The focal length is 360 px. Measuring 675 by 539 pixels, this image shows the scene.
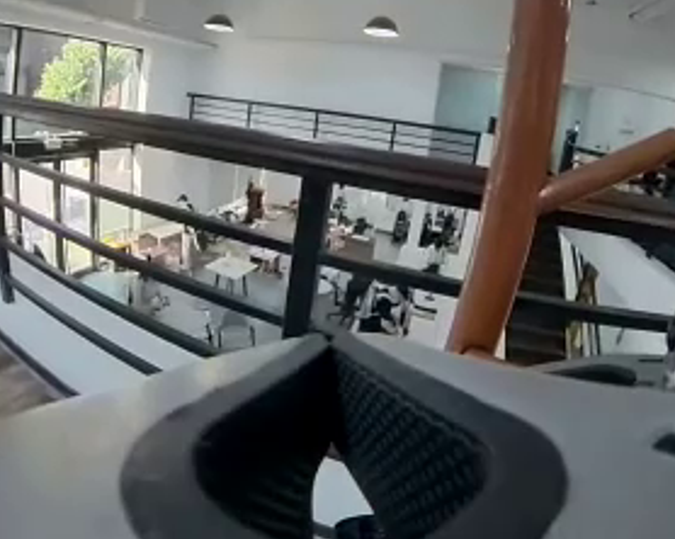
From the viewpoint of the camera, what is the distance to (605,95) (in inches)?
182.33

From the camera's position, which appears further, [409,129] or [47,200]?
[409,129]

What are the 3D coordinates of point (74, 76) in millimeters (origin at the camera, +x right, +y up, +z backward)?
(-4065, 2692, -4250)

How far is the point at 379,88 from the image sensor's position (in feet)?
16.958

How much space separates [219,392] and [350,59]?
19.575 ft

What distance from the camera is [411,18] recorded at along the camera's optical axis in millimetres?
4555

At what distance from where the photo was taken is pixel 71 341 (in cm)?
130.3

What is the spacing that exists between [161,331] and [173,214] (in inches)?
14.25

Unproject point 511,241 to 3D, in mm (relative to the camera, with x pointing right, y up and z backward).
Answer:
(97, 12, -198)

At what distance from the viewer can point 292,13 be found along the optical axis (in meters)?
4.840

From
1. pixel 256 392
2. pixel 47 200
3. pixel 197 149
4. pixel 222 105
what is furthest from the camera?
pixel 222 105

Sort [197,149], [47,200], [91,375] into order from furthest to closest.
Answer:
[47,200]
[91,375]
[197,149]

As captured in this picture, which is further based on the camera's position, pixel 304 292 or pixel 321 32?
pixel 321 32

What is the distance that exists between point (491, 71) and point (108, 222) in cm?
677.2

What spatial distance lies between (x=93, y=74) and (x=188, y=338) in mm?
5833

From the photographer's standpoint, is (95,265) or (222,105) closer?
(95,265)

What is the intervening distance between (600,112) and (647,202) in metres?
5.988

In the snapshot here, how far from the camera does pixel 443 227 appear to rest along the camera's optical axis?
550.2 cm

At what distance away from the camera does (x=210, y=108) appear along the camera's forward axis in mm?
5864

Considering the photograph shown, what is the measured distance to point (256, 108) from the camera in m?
5.716

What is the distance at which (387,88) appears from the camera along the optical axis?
514.5 centimetres

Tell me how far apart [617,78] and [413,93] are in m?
3.269

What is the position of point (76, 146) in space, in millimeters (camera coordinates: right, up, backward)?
(-3985, 1640, -4596)
